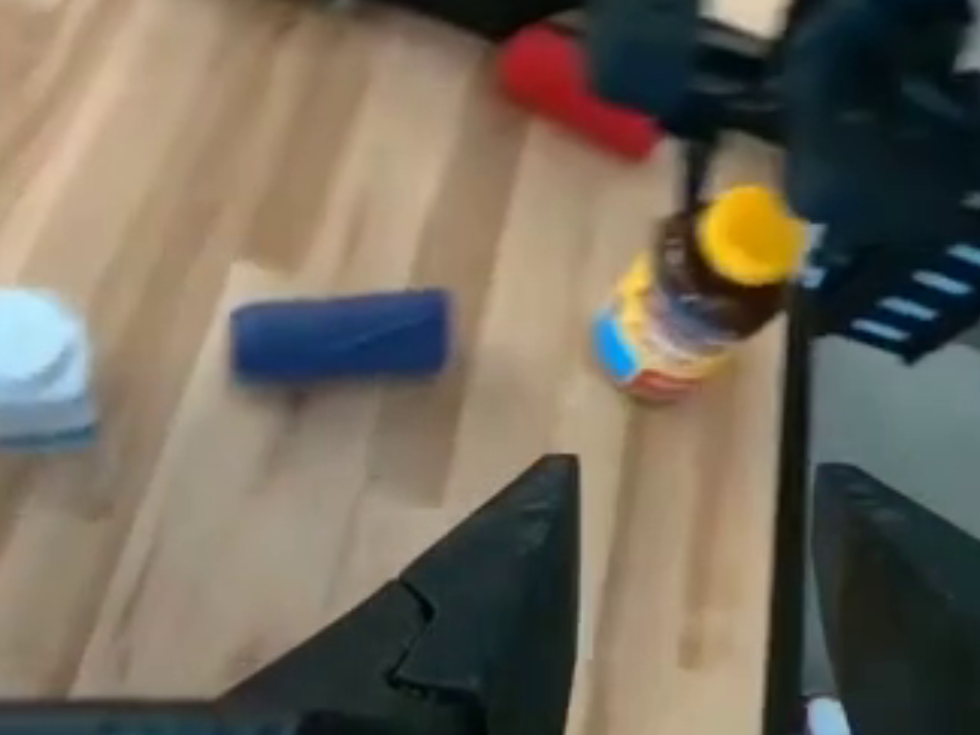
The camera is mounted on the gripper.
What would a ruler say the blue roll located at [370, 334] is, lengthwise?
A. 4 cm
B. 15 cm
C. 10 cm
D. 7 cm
C
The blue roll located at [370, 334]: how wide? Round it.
4 cm
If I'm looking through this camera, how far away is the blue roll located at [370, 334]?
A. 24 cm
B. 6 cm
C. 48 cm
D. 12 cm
C
